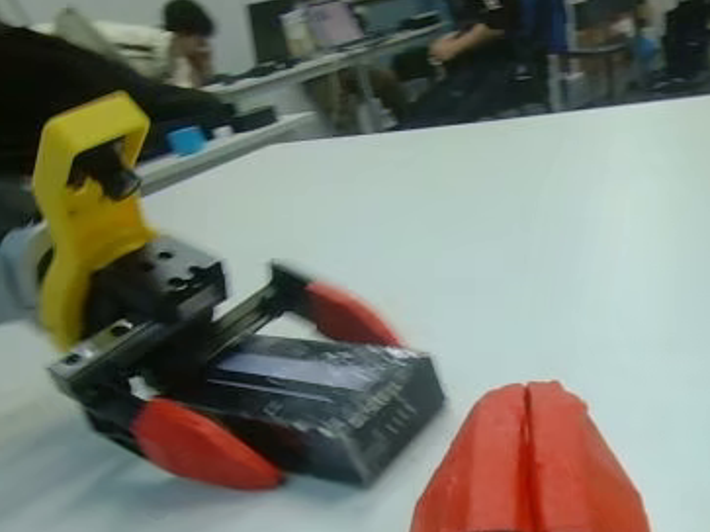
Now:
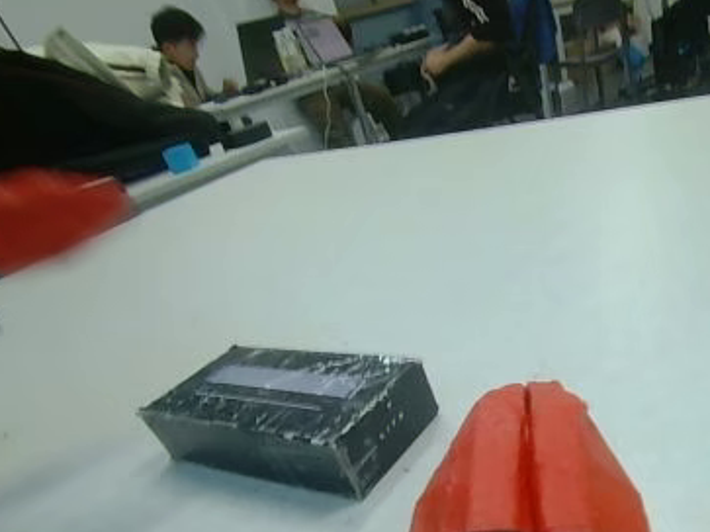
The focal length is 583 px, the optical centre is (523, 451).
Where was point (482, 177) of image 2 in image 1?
[491, 168]
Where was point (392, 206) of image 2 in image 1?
[400, 195]
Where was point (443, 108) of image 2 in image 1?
[450, 95]
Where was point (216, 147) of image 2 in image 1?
[222, 130]
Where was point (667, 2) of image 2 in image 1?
out of view
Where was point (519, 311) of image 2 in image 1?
[527, 306]
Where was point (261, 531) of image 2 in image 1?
[269, 518]
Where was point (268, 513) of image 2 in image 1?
[277, 501]
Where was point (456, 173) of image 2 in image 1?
[466, 163]
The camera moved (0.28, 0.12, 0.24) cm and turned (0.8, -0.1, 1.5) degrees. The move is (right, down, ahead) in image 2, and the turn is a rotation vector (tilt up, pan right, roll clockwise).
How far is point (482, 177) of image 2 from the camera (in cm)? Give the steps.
Match in image 1: (491, 168)
Lens distortion: small
With the camera's turn undone = (491, 168) rotated by (-0.8, 0.1, -1.5) degrees = (485, 179)
Parallax in x = 485 − 482 = 3 px, too small to triangulate
Depth ≈ 55.8 cm
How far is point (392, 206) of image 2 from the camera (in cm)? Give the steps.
Match in image 1: (400, 195)
Lens distortion: small
With the camera's turn undone = (400, 195) rotated by (-0.8, 0.1, -1.5) degrees = (395, 208)
Parallax in x = 395 − 392 = 3 px, too small to triangulate
Depth ≈ 54.5 cm
